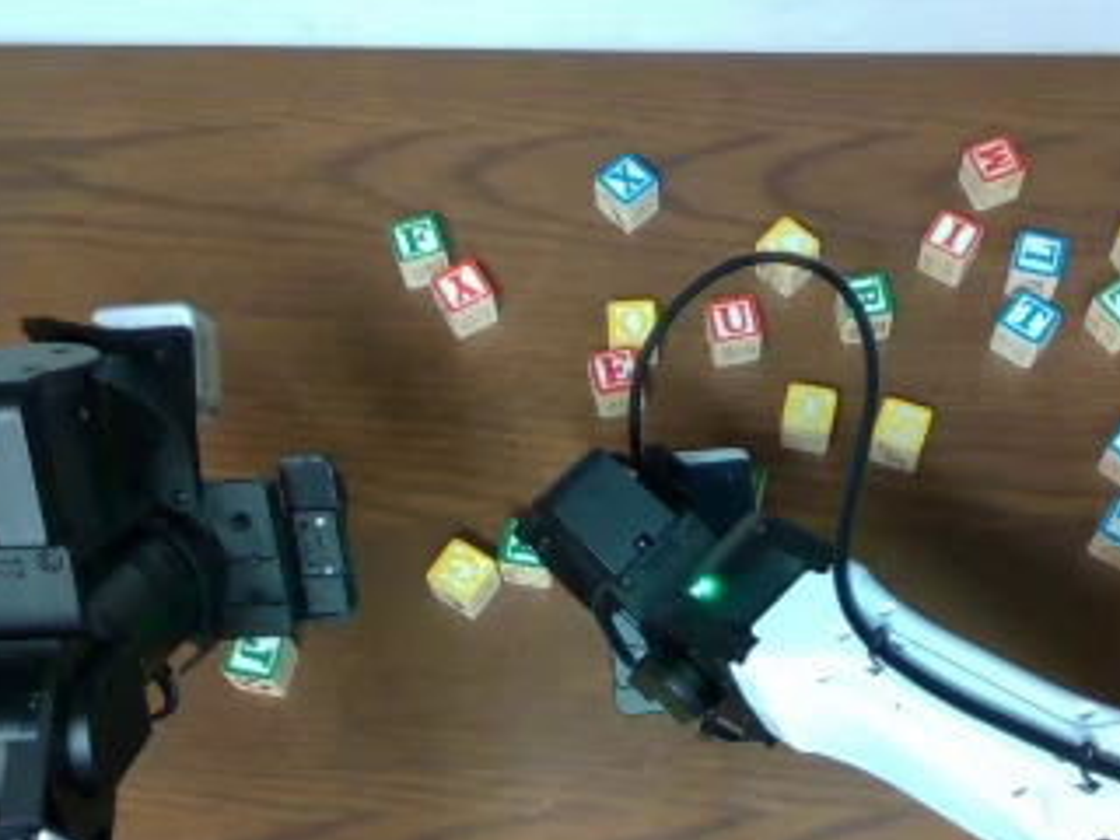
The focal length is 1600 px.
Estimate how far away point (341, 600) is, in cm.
64.8
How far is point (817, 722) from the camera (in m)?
0.589
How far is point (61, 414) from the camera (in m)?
0.503
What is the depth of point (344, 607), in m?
0.649
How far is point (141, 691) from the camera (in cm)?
51.3
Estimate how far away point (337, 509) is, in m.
0.641
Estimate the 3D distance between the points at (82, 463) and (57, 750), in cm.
10.4
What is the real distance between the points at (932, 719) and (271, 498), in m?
0.266
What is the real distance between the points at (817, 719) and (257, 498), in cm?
23.0
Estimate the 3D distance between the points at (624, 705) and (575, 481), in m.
0.160
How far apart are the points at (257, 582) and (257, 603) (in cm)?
0.9
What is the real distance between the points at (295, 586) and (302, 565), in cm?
1.0
